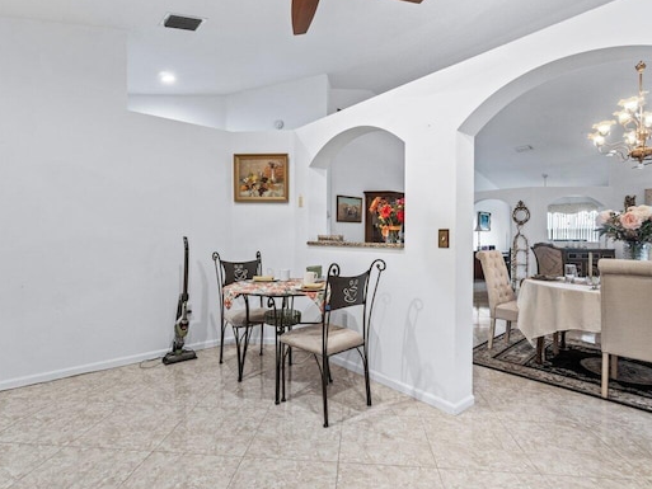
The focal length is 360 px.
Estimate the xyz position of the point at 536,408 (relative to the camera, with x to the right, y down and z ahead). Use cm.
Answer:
(140, 108, 240)

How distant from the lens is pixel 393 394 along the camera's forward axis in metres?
2.66

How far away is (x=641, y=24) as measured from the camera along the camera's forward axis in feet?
5.00

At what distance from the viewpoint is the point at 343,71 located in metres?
4.42

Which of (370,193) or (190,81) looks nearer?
(190,81)

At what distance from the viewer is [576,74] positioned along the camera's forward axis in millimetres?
4559

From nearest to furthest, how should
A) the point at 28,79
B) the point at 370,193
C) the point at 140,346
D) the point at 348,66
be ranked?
the point at 28,79 < the point at 140,346 < the point at 348,66 < the point at 370,193

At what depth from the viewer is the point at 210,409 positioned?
2.44 meters

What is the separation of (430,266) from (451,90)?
1.16 m

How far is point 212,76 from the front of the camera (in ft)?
14.1

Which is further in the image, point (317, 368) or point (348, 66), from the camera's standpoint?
point (348, 66)

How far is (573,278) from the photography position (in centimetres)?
325

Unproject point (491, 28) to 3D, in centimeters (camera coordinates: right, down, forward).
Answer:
(162, -212, 345)

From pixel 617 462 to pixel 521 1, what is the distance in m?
3.37

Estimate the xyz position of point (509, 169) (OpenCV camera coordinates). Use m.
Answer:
(4.22, -1.73, 8.21)

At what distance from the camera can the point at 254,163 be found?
381cm

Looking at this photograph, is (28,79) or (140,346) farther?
(140,346)

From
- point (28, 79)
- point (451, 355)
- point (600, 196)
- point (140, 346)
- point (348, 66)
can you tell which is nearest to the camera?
point (451, 355)

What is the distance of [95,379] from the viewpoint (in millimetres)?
2972

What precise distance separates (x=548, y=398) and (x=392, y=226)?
1.64 metres

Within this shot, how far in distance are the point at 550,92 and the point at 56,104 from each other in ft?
19.4

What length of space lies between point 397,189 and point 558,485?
15.7 ft

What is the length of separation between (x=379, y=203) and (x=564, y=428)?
1888 mm
